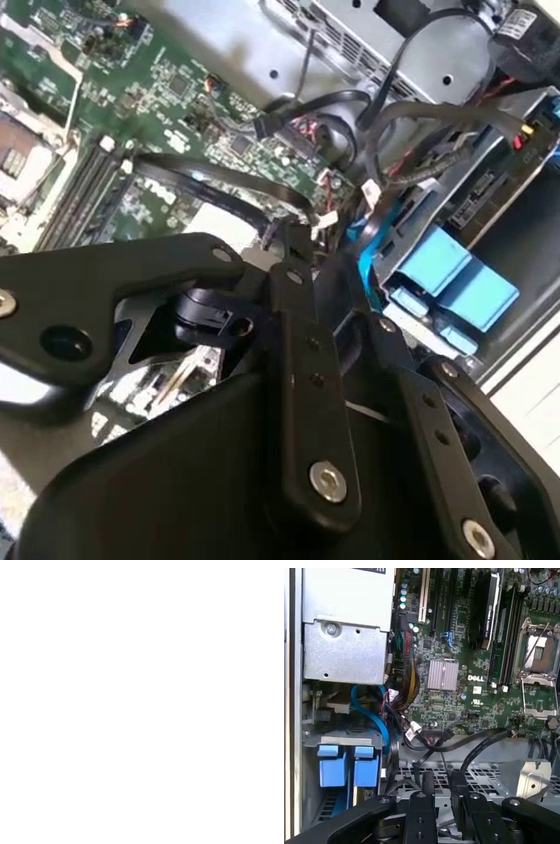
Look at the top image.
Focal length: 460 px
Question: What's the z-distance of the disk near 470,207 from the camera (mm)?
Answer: Approximately 207 millimetres.

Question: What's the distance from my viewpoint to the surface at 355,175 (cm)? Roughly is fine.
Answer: Depth: 34 centimetres.

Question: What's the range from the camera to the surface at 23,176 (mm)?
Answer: I'd estimate 356 millimetres.

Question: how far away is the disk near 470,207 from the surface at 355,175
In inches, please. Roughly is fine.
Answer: ~6 inches

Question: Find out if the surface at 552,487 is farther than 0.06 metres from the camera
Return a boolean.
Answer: True

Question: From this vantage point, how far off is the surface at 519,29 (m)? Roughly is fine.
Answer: Estimated at 0.19 metres.

